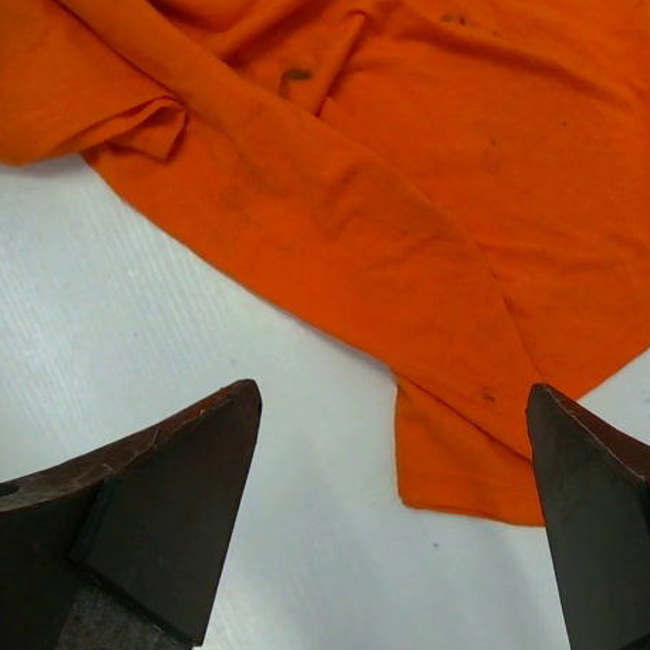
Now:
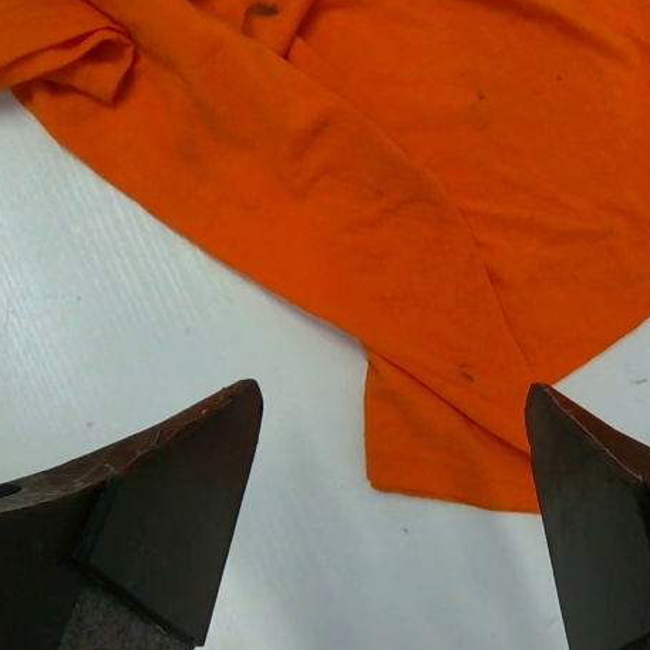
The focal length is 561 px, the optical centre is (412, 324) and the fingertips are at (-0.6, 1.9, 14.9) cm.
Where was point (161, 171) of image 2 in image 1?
[209, 219]
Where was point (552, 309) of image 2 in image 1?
[567, 334]
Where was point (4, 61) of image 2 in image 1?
[77, 130]
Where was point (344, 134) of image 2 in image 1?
[371, 181]
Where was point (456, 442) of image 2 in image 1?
[481, 460]
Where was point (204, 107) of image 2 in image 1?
[246, 162]
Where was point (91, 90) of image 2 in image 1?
[149, 150]
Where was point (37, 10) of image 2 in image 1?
[105, 85]
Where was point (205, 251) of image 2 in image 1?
[248, 288]
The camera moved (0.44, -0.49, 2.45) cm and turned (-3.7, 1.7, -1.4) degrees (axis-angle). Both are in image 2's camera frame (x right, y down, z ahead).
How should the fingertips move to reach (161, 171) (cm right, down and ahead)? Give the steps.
Same point in image 1: (209, 219)
Lens distortion: small
Corrected for the turn = (209, 219) rotated by (3.7, -1.7, 1.4) degrees = (190, 174)
Shift in x = 190 - 161 = 29 px
Pixels from centre = 190 - 412 = -222 px
Depth = (focal length * move right - pixels from centre * move ahead) / shift = (561 * 0.44 - (-222) * 2.45) / 29 = (246.84 - (-543.9)) / 29 = 790.74 / 29 = 27.3 cm
Right of the camera: about -12.4 cm
Down from the camera: about -7.5 cm
From the fingertips = (right, down, depth) - fingertips = (-12.4, -7.5, 27.3) - (-0.6, 1.9, 14.9) = (-11.8, -9.4, 12.4) cm
Between the fingers? no
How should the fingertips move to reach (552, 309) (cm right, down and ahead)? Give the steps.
Same point in image 1: (567, 334)
Lens distortion: small
Corrected for the turn = (567, 334) rotated by (3.7, -1.7, 1.4) degrees = (549, 301)
Shift in y = 301 - 309 = -8 px, too small to triangulate
Depth by eye: about 29.7 cm
Right of the camera = (x - centre x) * depth / focal length = (552 - 412) * 29.7 / 561 = 7.4 cm
Down from the camera = (y - centre y) * depth / focal length = (309 - 324) * 29.7 / 561 = -0.8 cm
From the fingertips = (right, down, depth) - fingertips = (7.4, -0.8, 29.7) - (-0.6, 1.9, 14.9) = (8.0, -2.7, 14.8) cm
Between the fingers? no
